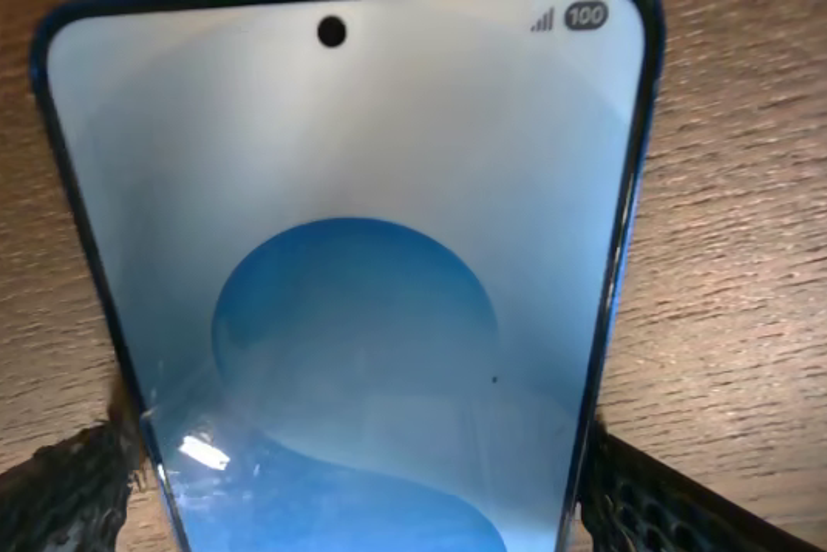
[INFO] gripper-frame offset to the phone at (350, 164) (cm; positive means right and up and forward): (0, 6, 0)
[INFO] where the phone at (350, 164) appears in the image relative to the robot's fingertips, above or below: above
